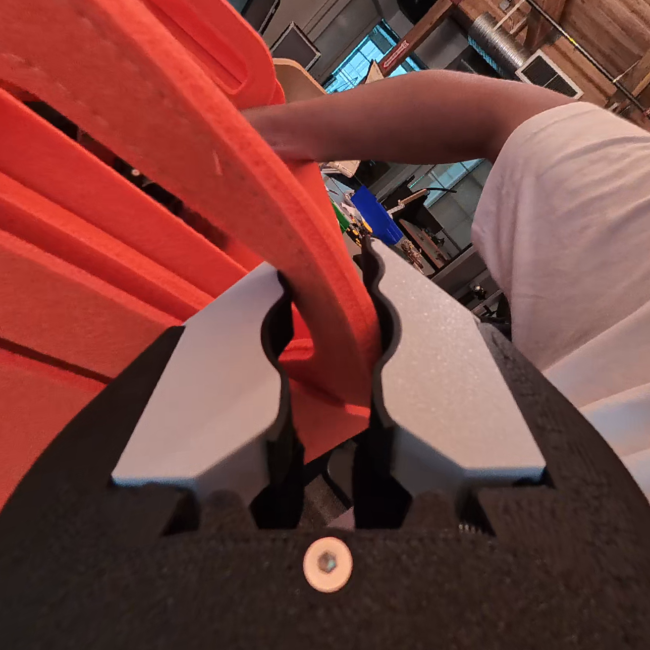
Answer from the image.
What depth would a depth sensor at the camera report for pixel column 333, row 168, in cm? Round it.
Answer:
Roughly 173 centimeters.
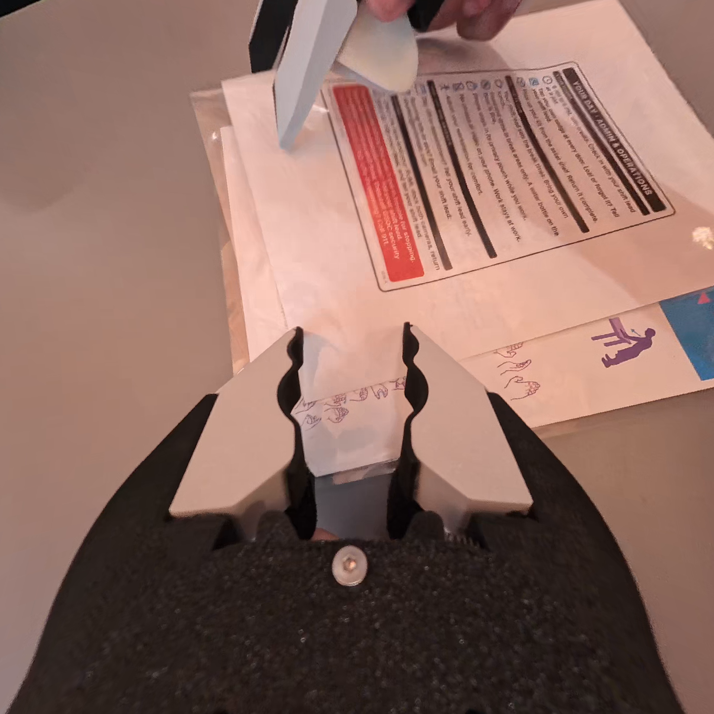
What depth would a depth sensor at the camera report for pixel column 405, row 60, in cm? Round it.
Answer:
Roughly 14 centimeters.
